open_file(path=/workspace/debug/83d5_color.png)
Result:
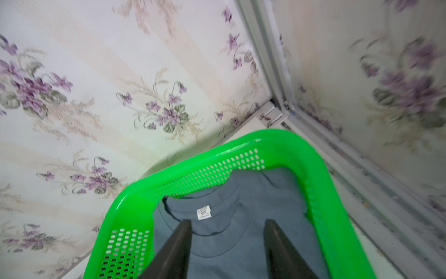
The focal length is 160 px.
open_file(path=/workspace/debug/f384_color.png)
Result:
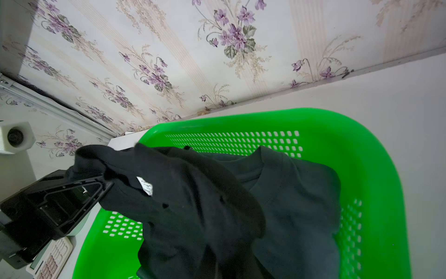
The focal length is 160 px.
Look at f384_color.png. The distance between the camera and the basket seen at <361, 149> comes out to 11.0 cm.
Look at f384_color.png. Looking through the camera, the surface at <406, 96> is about 19.1 cm away.
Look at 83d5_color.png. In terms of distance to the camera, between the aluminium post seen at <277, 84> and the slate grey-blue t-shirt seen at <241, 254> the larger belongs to the aluminium post.
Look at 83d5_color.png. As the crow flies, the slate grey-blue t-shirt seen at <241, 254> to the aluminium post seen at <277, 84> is 29.5 cm.
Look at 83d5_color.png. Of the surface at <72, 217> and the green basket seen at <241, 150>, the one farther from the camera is the surface at <72, 217>.
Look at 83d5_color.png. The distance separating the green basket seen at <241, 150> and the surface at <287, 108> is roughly 20.4 cm.
